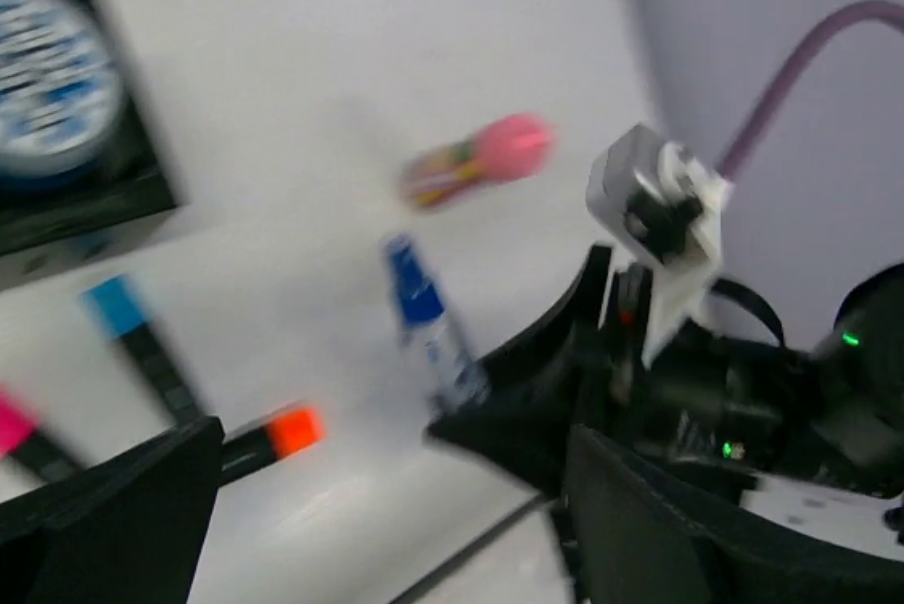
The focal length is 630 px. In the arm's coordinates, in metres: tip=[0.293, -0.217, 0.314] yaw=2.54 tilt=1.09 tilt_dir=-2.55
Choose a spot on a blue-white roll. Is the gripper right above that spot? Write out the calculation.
Blue-white roll: at (16, 86)
Going straight down, the gripper lands at: (133, 424)
Error right in the picture ≈ -0.077 m
Error up in the picture ≈ 0.122 m
Picture right, in the arm's axes = (cos(yaw), sin(yaw)) = (cos(2.54), sin(2.54)) = (-0.824, 0.566)
Picture up, in the arm's axes = (-sin(yaw), cos(yaw)) = (-0.566, -0.824)
Move = error right × picture right + error up × picture up = -0.077 × (-0.824, 0.566) + 0.122 × (-0.566, -0.824) = (-0.006, -0.144) m
New position = tip + move = (0.293, -0.217) + (-0.006, -0.144) = (0.287, -0.361) m
Length of the move = √((-0.006)² + (-0.144)²) = 0.144 m
Lined up (within 0.02 m)? 0.144 ≥ 0.02, so no
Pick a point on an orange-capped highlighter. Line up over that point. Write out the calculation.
Orange-capped highlighter: at (251, 448)
Going straight down, the gripper lands at: (133, 424)
Error right in the picture ≈ 0.073 m
Error up in the picture ≈ -0.016 m
Picture right, in the arm's axes = (cos(yaw), sin(yaw)) = (cos(2.54), sin(2.54)) = (-0.824, 0.566)
Picture up, in the arm's axes = (-sin(yaw), cos(yaw)) = (-0.566, -0.824)
Move = error right × picture right + error up × picture up = 0.073 × (-0.824, 0.566) + (-0.016) × (-0.566, -0.824) = (-0.051, 0.055) m
New position = tip + move = (0.293, -0.217) + (-0.051, 0.055) = (0.242, -0.162) m
Length of the move = √((-0.051)² + 0.055²) = 0.075 m
Lined up already (within 0.02 m)? 0.075 ≥ 0.02, so no
